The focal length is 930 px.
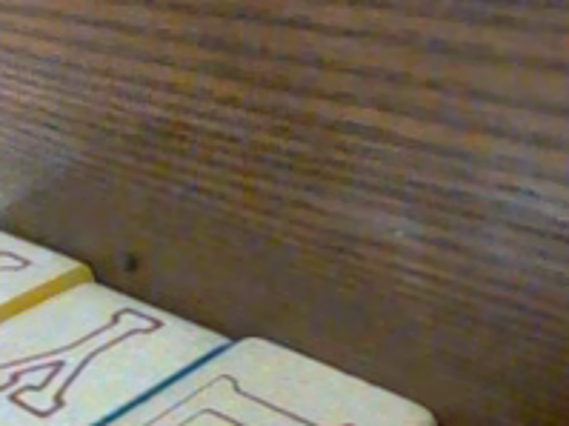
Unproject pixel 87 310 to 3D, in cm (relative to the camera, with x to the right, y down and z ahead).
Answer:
(-2.6, 1.3, 13.2)

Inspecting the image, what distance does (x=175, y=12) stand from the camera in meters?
0.107

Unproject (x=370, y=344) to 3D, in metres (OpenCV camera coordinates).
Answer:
(0.010, 0.015, 0.103)

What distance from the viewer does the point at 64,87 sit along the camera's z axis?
131 mm

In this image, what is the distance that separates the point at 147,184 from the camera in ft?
0.408

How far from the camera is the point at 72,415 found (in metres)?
0.108

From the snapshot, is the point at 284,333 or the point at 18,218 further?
the point at 18,218

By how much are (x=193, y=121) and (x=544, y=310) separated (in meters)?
0.049

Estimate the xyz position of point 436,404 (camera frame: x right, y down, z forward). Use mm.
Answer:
(16, 21, 98)

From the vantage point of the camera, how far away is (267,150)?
0.104 metres

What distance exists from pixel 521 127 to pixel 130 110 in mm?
59

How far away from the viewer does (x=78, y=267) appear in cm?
14.1

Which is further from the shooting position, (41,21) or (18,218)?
(18,218)

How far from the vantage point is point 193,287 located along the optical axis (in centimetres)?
12.6

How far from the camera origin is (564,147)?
7.4 centimetres

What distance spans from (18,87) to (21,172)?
0.051 ft

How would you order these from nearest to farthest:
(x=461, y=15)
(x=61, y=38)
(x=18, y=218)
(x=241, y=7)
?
(x=461, y=15) < (x=241, y=7) < (x=61, y=38) < (x=18, y=218)

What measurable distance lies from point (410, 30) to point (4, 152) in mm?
87

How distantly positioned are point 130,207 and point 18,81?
26mm

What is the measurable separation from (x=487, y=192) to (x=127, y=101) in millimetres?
55

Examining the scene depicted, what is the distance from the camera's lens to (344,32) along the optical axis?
0.088m

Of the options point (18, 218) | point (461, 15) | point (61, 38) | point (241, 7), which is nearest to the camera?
point (461, 15)
